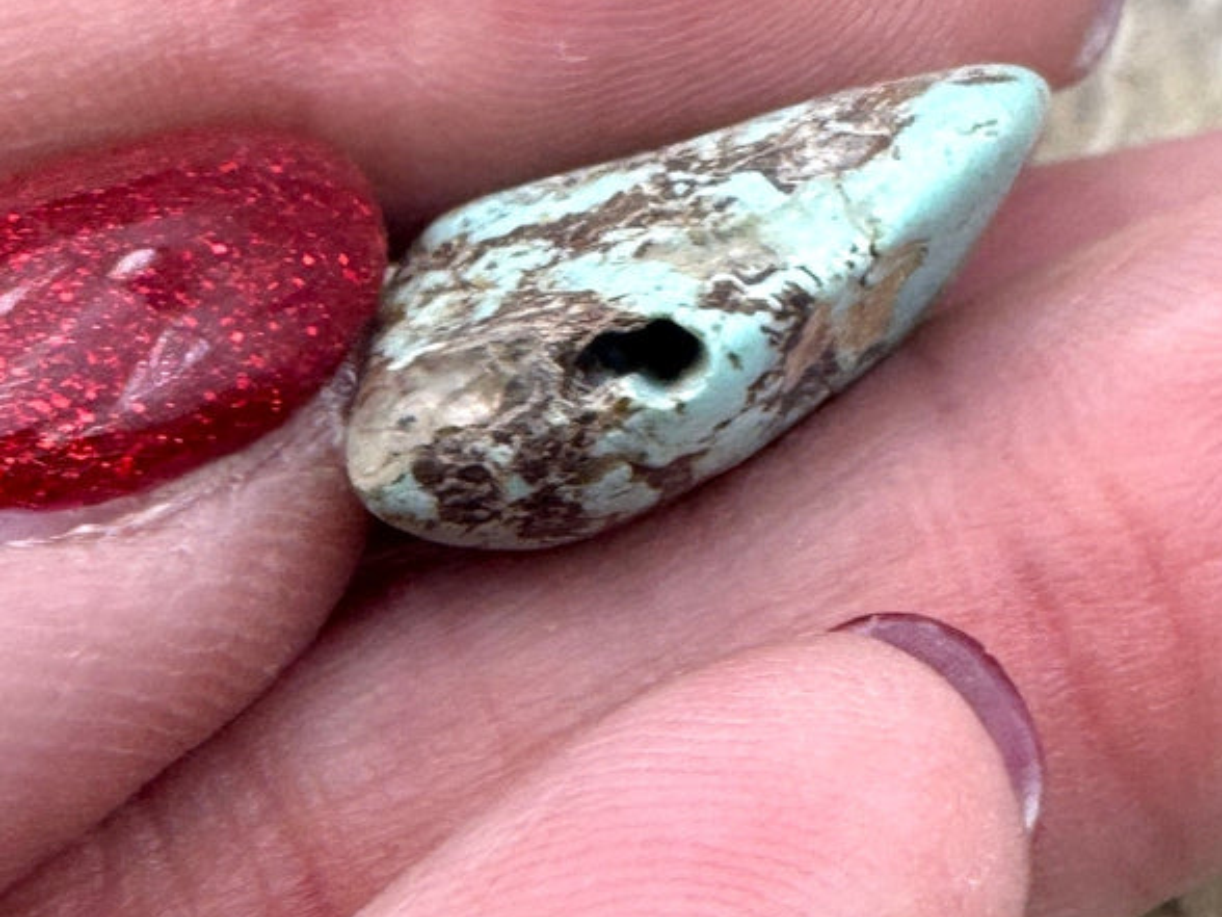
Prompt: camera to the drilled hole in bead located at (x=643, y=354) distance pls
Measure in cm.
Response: roughly 10.2 cm

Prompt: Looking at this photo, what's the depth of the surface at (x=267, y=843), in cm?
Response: roughly 10.6 cm

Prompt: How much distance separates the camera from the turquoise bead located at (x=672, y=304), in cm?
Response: roughly 10.1 cm

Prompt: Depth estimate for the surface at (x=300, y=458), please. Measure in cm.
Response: roughly 10.6 cm

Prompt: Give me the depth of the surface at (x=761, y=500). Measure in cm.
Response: roughly 10.8 cm

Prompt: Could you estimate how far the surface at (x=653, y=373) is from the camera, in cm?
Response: roughly 10.1 cm

